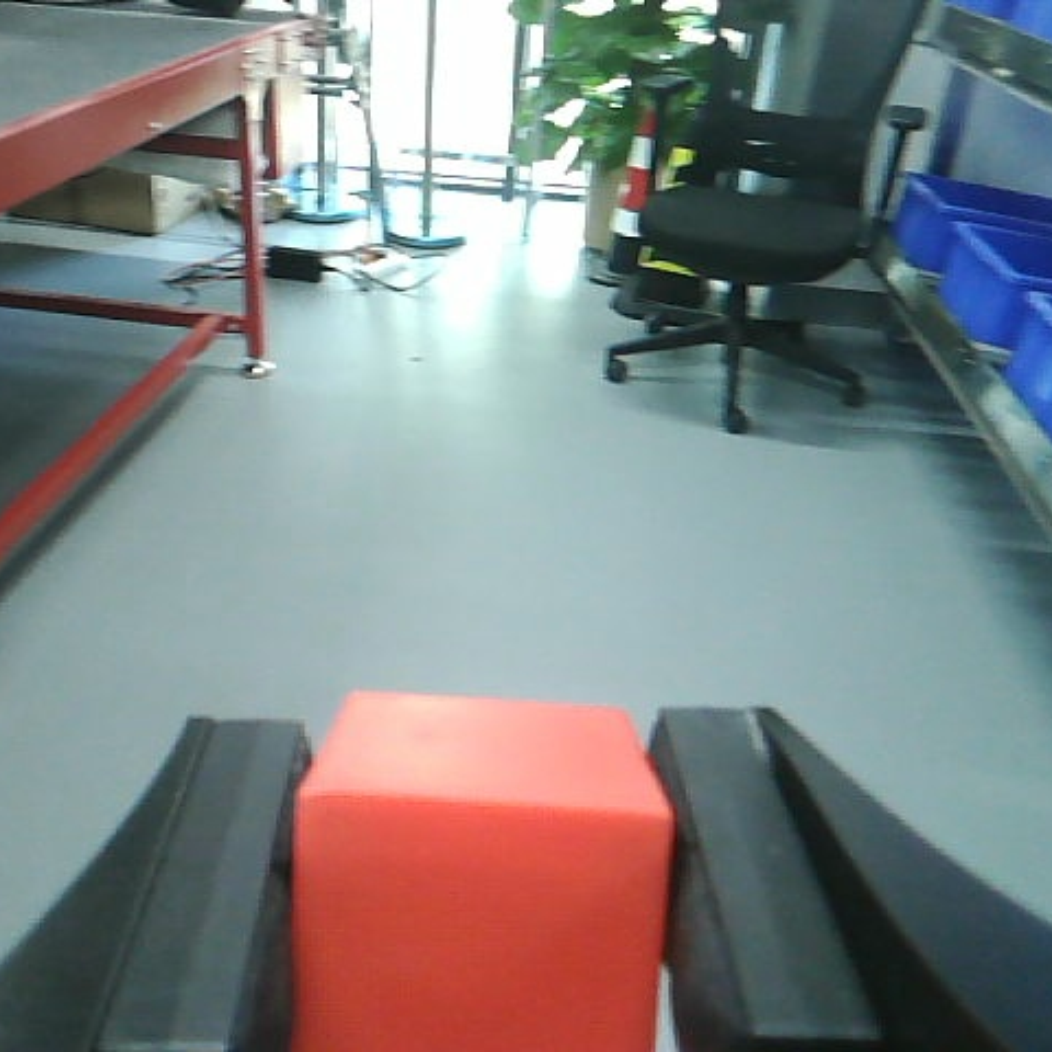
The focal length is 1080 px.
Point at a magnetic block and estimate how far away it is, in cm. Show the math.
Location: (483, 838)
Endpoints: (294, 872), (667, 872)
Apparent size = 667 - 294 = 373 px
Real size ≈ 3.2 cm
Depth = focal length · real size / apparent size = 1080 · 3.2 / 373 = 9.3 cm
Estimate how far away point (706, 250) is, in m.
2.35
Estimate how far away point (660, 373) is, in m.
2.77
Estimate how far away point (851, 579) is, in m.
1.99
